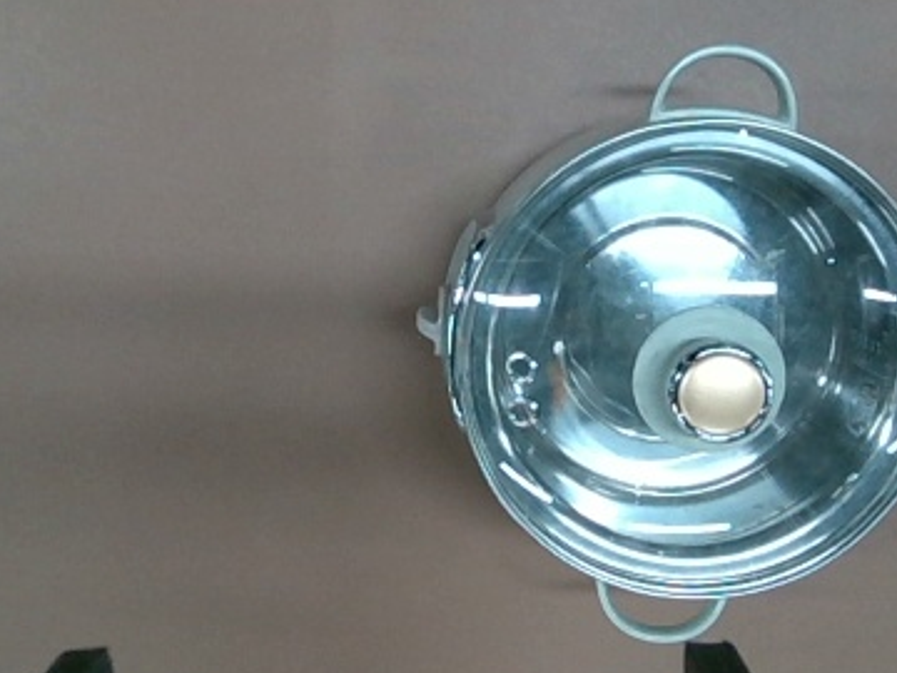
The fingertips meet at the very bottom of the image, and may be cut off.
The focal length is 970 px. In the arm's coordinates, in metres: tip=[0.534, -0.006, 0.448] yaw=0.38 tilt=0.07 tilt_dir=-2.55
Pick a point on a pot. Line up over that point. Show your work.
Pot: at (688, 325)
Where the gripper would land: (481, 344)
Gap right in the picture ≈ 0.096 m
Gap up in the picture ≈ 0.016 m
Picture right, in the arm's axes = (cos(yaw), sin(yaw)) = (cos(0.38), sin(0.38)) = (0.929, 0.371)
Picture up, in the arm's axes = (-sin(yaw), cos(yaw)) = (-0.371, 0.929)
Move = gap right × picture right + gap up × picture up = 0.096 × (0.929, 0.371) + 0.016 × (-0.371, 0.929) = (0.083, 0.050) m
New position = tip + move = (0.534, -0.006) + (0.083, 0.050) = (0.617, 0.044) m
Length of the move = √(0.083² + 0.050²) = 0.097 m
Lined up before moving (within 0.02 m)? 0.097 ≥ 0.02, so no
